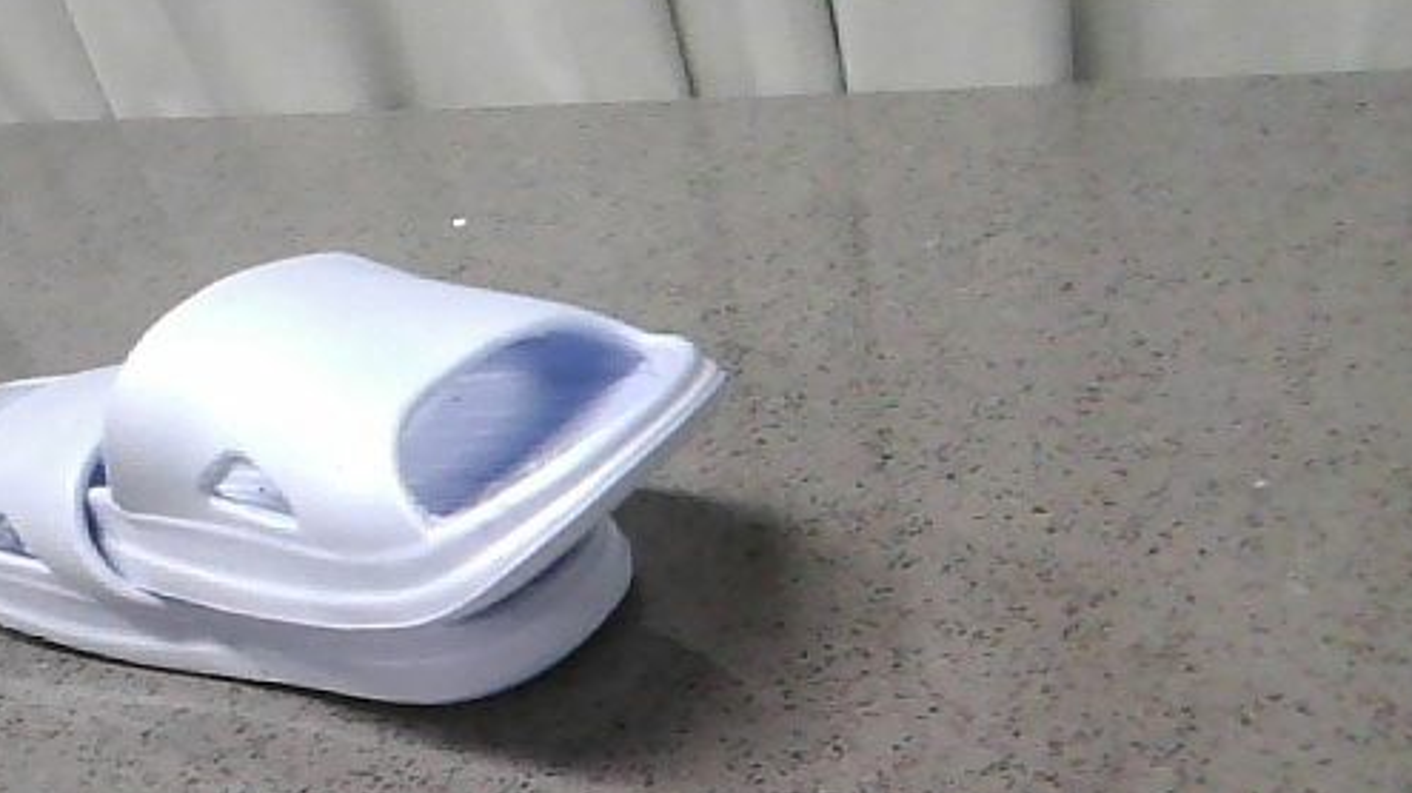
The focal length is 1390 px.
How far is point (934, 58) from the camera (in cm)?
57.7
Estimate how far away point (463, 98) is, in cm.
69.8
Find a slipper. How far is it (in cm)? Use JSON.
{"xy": [343, 480], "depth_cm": 27.1}
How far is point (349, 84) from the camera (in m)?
0.72
